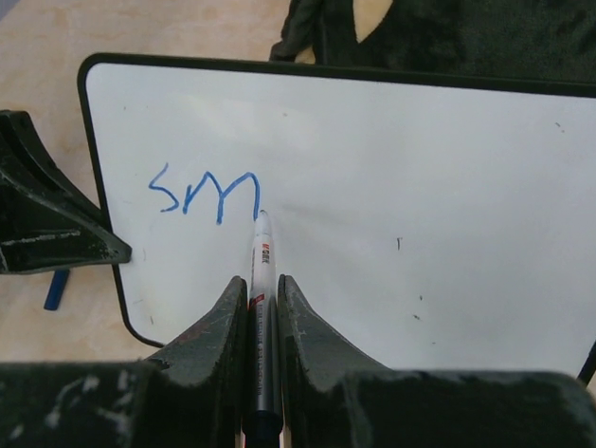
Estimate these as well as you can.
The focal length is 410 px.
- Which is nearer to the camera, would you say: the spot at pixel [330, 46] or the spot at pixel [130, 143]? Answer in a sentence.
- The spot at pixel [130, 143] is nearer.
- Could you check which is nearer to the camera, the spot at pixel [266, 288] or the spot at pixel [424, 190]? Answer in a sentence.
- I'd say the spot at pixel [266, 288].
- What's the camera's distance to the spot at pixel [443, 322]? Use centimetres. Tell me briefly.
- Maybe 22.8 centimeters.
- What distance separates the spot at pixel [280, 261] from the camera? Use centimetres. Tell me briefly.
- 23.4 centimeters from the camera.
